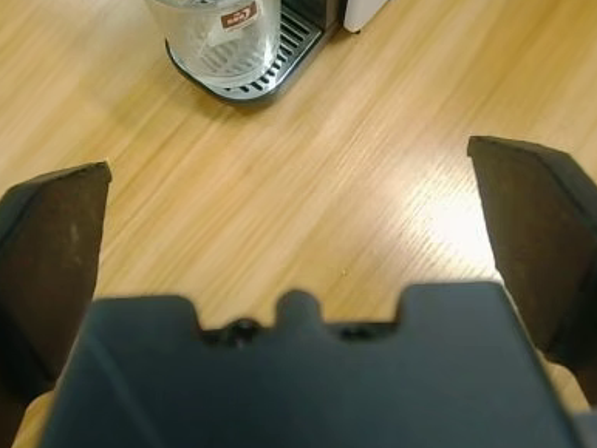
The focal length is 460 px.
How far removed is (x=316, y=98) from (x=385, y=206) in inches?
3.37

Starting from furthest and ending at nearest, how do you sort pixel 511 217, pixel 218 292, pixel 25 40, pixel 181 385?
pixel 25 40 → pixel 218 292 → pixel 511 217 → pixel 181 385

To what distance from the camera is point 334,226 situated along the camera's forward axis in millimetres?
288

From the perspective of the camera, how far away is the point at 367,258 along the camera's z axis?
0.285 meters

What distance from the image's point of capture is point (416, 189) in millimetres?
293

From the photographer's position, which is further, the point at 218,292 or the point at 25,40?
the point at 25,40

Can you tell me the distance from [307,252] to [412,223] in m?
0.068

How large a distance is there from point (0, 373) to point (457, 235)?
0.844 ft

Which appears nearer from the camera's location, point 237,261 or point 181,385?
point 181,385

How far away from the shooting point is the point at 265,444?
0.045 metres

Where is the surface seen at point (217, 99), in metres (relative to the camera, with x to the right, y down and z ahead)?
(-0.054, -0.083, 0.301)

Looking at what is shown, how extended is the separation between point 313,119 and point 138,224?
0.429ft

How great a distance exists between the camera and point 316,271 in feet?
0.927

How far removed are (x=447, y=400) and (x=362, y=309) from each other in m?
0.235

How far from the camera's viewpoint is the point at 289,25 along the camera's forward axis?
0.281 metres

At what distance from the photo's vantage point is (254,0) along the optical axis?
207 mm

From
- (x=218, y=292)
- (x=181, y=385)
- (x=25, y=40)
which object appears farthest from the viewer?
(x=25, y=40)

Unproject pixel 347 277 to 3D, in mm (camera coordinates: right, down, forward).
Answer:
(30, 32, 282)

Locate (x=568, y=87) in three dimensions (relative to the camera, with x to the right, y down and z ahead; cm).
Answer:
(18.1, -9.2, 30.7)

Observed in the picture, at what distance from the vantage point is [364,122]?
300 millimetres

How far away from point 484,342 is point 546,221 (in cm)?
4.6

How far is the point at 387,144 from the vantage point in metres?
0.298

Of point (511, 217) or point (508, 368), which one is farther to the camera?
point (511, 217)
